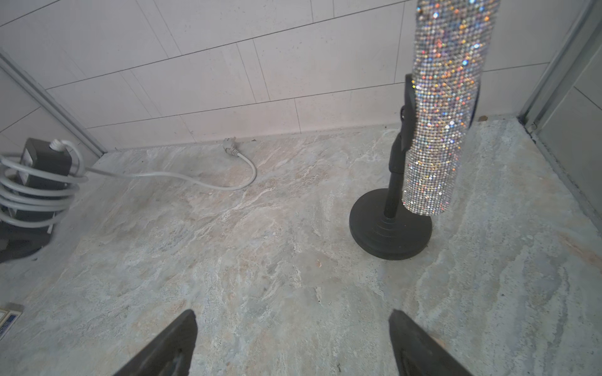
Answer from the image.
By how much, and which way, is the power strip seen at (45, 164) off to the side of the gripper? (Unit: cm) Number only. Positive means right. -28.8
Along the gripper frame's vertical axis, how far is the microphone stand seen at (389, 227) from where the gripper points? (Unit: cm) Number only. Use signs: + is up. -8.3
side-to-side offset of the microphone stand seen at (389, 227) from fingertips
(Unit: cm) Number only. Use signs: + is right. 13.7
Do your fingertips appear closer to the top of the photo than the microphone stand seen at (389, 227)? no
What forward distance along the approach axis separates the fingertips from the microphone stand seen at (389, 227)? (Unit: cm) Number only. 19.1
